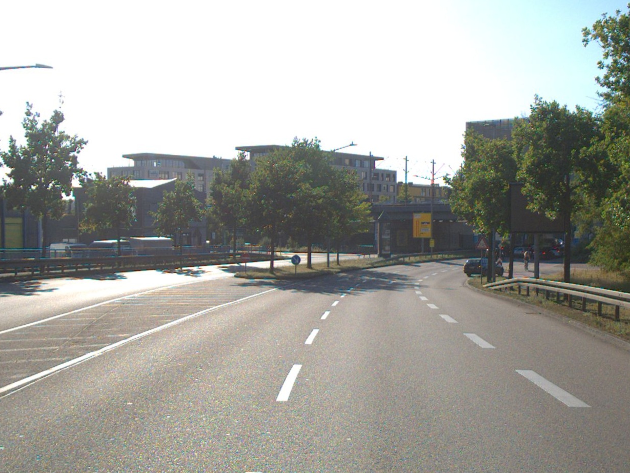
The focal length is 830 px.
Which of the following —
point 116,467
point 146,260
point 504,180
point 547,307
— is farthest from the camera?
point 146,260

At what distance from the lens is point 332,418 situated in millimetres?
8044

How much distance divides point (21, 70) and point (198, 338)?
24035 mm

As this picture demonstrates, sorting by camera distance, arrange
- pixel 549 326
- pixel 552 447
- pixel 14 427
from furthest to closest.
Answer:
pixel 549 326 > pixel 14 427 > pixel 552 447

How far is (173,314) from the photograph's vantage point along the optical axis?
70.2ft

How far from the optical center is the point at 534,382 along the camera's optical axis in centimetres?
1043

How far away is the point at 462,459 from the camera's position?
6445 mm

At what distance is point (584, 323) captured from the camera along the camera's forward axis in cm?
1935

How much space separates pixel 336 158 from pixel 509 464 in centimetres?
6047

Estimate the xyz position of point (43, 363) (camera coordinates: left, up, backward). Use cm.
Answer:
(382, -171, -1196)

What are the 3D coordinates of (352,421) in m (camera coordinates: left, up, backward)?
(-0.36, -1.69, -7.89)

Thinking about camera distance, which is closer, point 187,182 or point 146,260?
point 146,260

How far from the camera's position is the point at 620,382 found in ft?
34.6

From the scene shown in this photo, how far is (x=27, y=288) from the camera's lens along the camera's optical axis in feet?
106

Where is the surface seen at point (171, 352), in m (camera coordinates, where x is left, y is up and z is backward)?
(2.27, -1.76, -13.37)

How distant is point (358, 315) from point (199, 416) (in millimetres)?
14614

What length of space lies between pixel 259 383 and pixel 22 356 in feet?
14.6

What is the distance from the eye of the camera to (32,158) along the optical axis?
4276 cm

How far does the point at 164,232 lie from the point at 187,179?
438 centimetres

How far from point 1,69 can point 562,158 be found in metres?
23.4

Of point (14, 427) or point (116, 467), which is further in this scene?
point (14, 427)

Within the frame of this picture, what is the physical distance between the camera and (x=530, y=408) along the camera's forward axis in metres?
8.42

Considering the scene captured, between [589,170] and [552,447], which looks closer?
[552,447]
